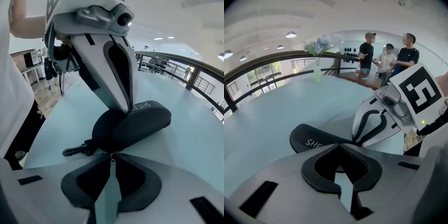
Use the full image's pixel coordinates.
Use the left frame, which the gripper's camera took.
depth of the case near [132, 123] (cm):
11
range to the black clip near [75, 149] (cm):
11
foreground pick, the surface at [60, 168] vs the surface at [160, 120]:
surface at [60, 168]
